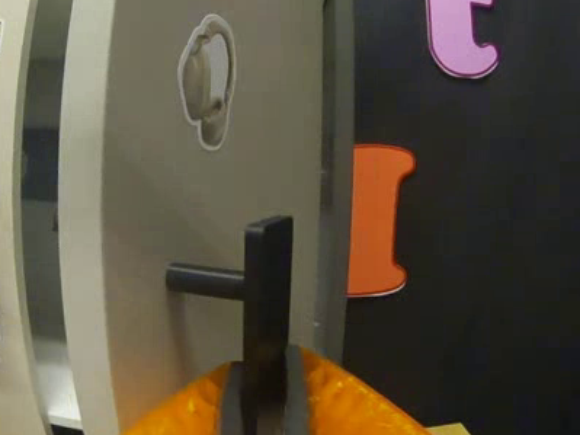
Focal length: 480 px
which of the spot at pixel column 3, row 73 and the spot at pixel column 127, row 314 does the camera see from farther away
the spot at pixel column 3, row 73
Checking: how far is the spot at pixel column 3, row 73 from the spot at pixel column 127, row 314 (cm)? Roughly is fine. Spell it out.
thirty-five centimetres
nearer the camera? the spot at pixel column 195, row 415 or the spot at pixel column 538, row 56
the spot at pixel column 195, row 415
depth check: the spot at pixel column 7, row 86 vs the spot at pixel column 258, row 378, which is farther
the spot at pixel column 7, row 86
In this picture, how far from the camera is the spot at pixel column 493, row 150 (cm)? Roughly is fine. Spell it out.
eighty-six centimetres
